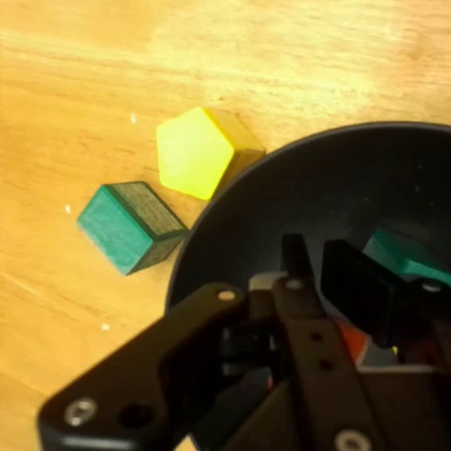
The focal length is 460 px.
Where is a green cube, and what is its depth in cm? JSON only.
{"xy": [129, 223], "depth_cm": 22.2}
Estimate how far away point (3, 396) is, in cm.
33.3
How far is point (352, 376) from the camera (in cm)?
8.4
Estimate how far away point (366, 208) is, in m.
0.197
